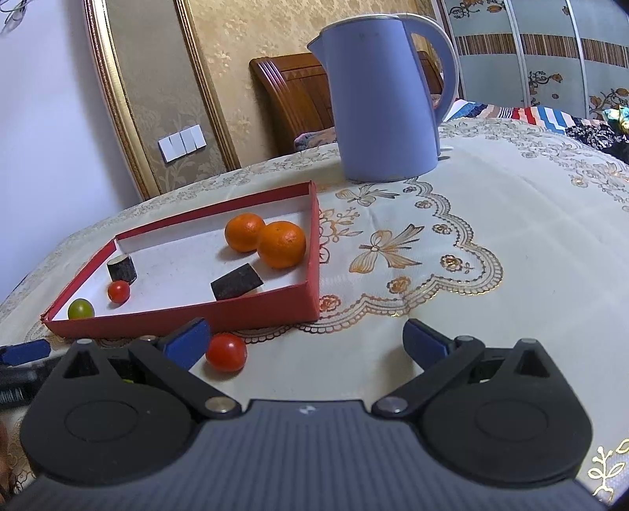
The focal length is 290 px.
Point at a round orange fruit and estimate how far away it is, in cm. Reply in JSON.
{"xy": [243, 229], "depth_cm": 28.2}
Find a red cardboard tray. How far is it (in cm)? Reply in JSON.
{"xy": [177, 254], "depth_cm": 33.9}
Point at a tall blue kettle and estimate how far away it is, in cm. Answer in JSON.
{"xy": [387, 119], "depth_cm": 34.0}
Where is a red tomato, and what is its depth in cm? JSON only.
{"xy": [226, 353], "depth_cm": 16.6}
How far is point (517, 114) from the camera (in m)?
1.47
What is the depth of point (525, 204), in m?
0.24
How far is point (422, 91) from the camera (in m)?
0.33
